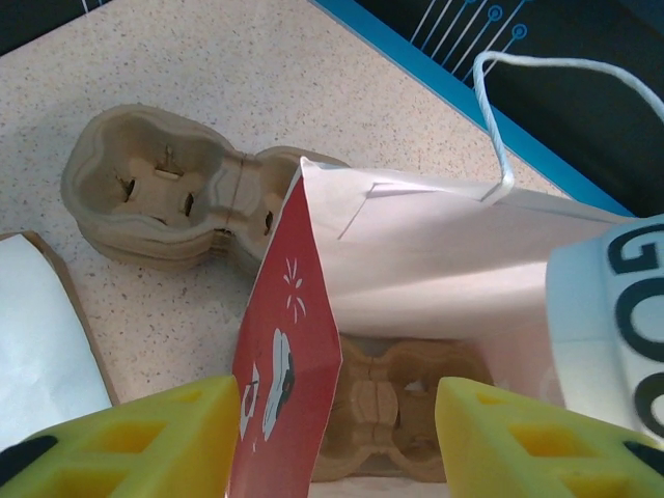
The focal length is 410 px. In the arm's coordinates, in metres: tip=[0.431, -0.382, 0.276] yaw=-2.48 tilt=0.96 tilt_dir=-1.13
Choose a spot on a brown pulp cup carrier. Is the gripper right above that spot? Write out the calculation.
Brown pulp cup carrier: pixel (160, 192)
Where the gripper would land: (242, 428)
Offset right in the image ~ -0.085 m
Offset up in the image ~ 0.166 m
Image right, in the arm's axes = (cos(yaw), sin(yaw)) = (cos(-2.48), sin(-2.48)) = (-0.789, -0.614)
Image up, in the arm's axes = (-sin(yaw), cos(yaw)) = (0.614, -0.789)
Move = offset right * image right + offset up * image up = -0.085 * (-0.789, -0.614) + 0.166 * (0.614, -0.789) = (0.169, -0.079) m
New position = tip + move = (0.431, -0.382) + (0.169, -0.079) = (0.600, -0.461) m
Length of the move = sqrt(0.169**2 + (-0.079)**2) = 0.187 m
Lined up (within 0.02 m)? 0.187 >= 0.02, so no
